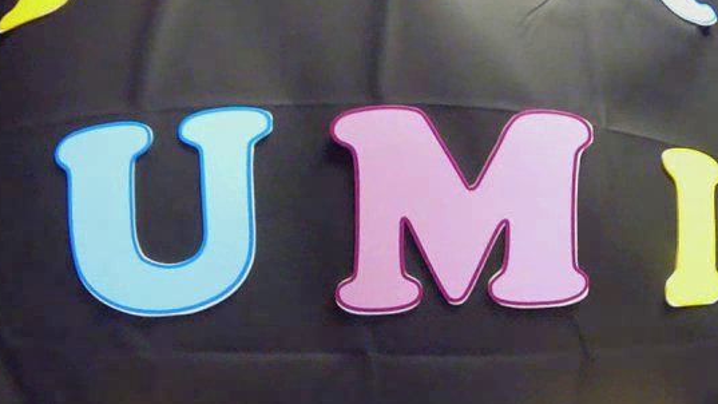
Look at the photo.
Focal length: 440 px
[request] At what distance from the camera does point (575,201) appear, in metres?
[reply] 0.553
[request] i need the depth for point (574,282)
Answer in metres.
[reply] 0.540
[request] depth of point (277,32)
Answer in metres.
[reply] 0.578
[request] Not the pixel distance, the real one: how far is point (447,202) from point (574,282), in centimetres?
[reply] 22.6
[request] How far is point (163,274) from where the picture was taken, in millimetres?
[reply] 537
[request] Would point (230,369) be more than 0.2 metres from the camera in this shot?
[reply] yes
